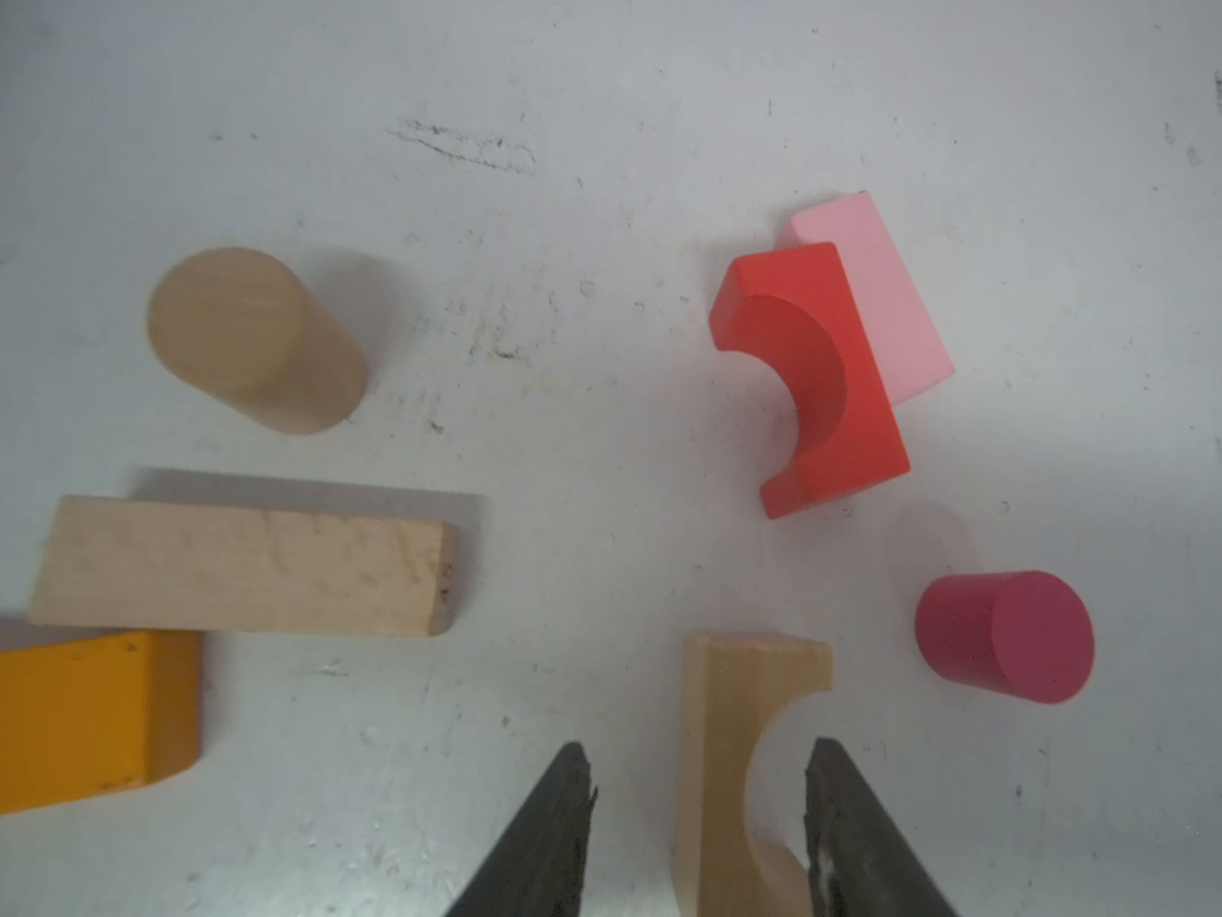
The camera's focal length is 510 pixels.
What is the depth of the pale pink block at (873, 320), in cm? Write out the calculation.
Actual size: about 6.2 cm
Edge pixels: (816, 205), (912, 397)
Size in pixels = sqrt((912 - 816)^2 + (397 - 205)^2) = 215 px
Depth = focal length * actual size / size in pixels = 510 * 6.2 / 215 = 14.7 cm
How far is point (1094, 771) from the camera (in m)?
0.149
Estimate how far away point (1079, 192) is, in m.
0.194
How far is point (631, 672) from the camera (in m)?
0.132
